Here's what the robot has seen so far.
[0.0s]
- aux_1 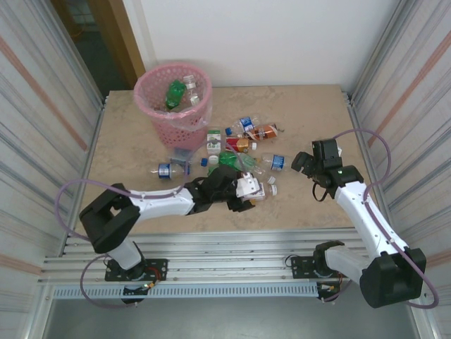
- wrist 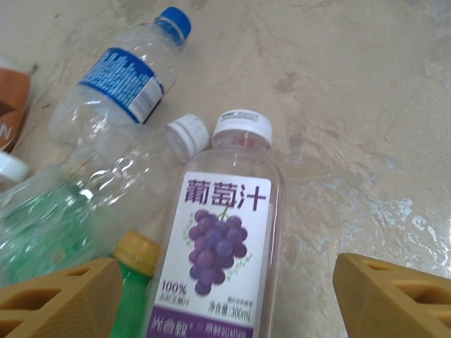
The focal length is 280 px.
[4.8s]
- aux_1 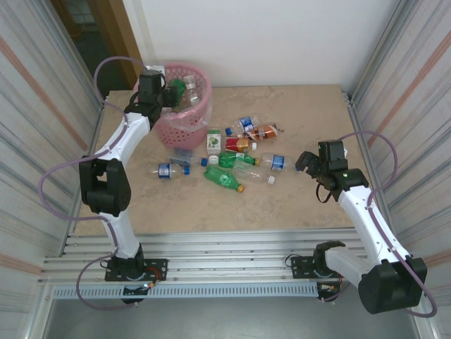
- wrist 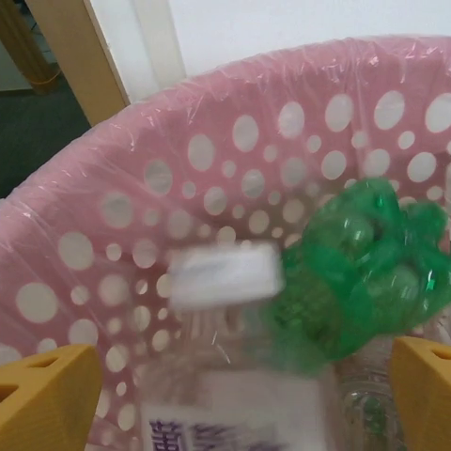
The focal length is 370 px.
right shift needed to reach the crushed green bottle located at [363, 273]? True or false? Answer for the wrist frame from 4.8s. True.
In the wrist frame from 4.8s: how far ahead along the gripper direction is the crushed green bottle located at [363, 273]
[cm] Approximately 4 centimetres.
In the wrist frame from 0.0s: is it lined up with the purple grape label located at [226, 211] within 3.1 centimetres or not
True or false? True.
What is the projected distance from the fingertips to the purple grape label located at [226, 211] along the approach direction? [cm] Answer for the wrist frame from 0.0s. Approximately 6 centimetres.
